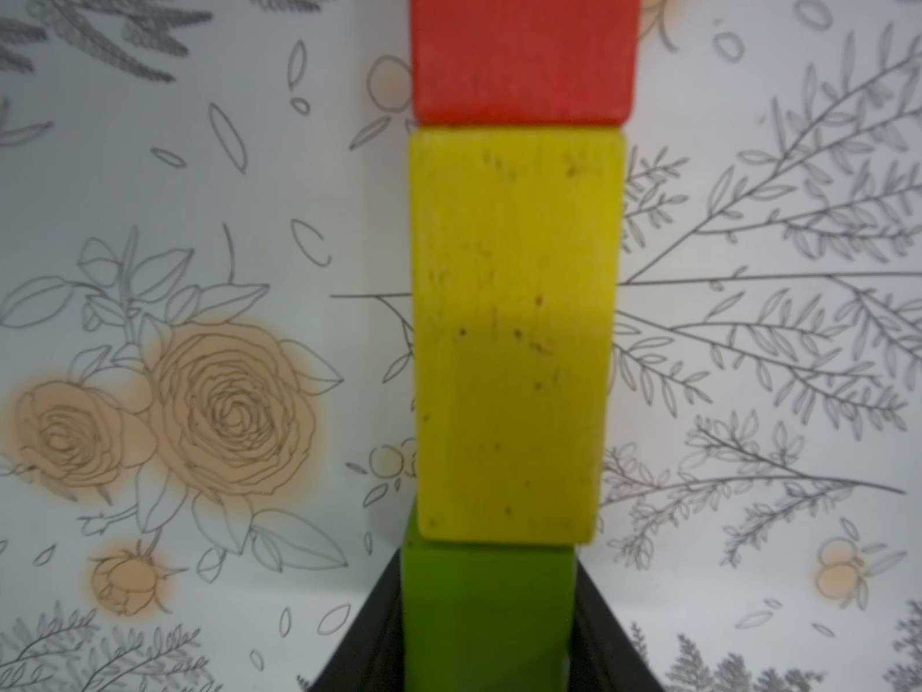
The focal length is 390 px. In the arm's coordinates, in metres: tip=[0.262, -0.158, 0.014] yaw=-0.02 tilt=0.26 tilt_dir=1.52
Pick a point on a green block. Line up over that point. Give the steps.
Green block: pixel (488, 599)
Spot straight below the gripper: (477, 563)
Offset right in the picture ≈ 0.002 m
Offset up in the picture ≈ 0.014 m, ignoring height (the point only appears below the landing spot because of the viewpoint)
Picture right, in the arm's axes = (cos(yaw), sin(yaw)) = (cos(-0.02), sin(-0.02)) = (1.000, -0.020)
Picture up, in the arm's axes = (-sin(yaw), cos(yaw)) = (0.020, 1.000)
Move = offset right · picture right + offset up · picture up = 0.002 · (1.000, -0.020) + 0.014 · (0.020, 1.000) = (0.002, 0.014) m
New position = tip + move = (0.262, -0.158) + (0.002, 0.014) = (0.264, -0.144) m
Length of the move = √(0.002² + 0.014²) = 0.014 m
Lined up already (within 0.02 m)? 0.014 < 0.02, so yes
